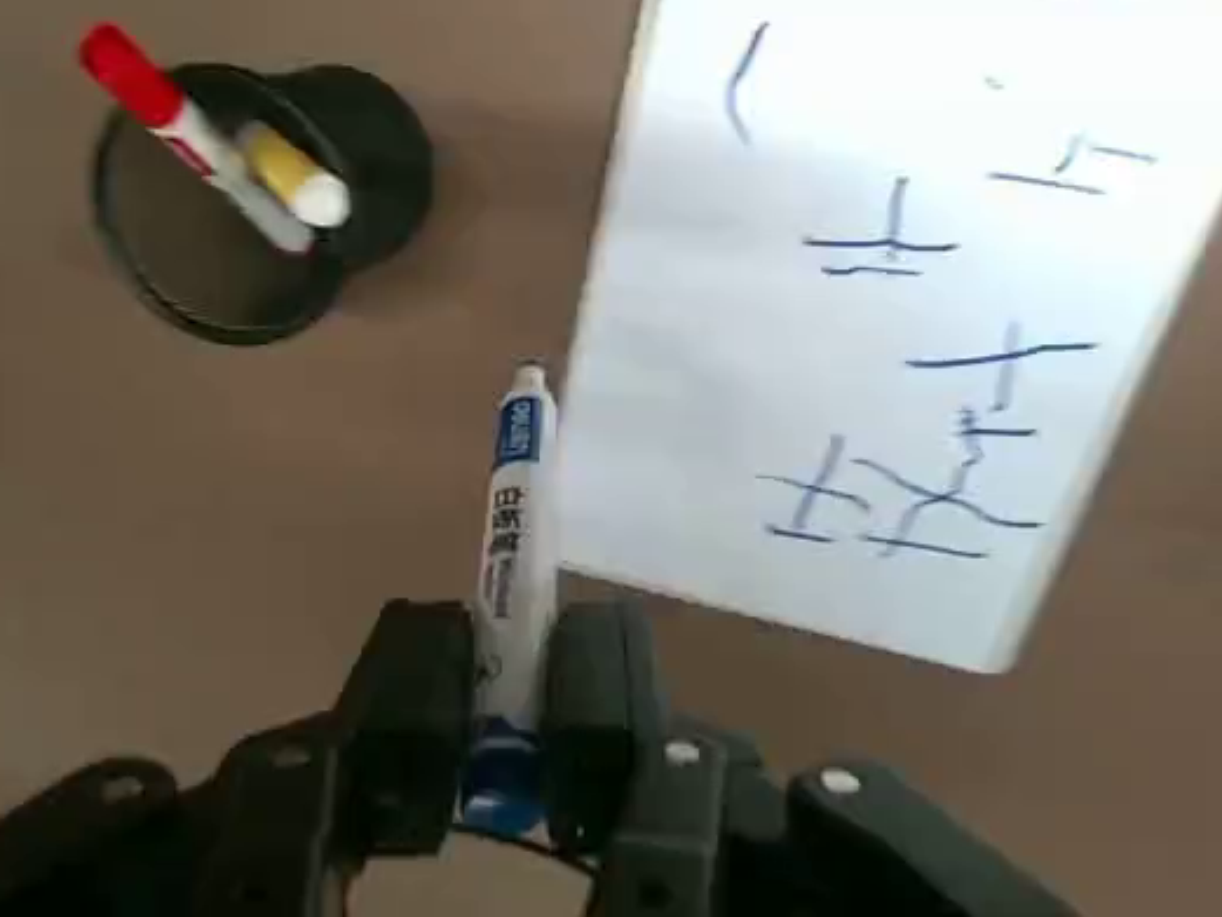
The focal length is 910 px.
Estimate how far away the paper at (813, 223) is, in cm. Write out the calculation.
Actual size: about 22.0 cm
Edge pixels: (611, 174), (1171, 311)
Apparent size = sqrt((1171 - 611)^2 + (311 - 174)^2) = 577 px
Depth = focal length * actual size / apparent size = 910 * 22.0 / 577 = 34.7 cm
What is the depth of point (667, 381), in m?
0.382
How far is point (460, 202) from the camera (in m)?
0.371
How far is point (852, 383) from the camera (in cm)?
36.9
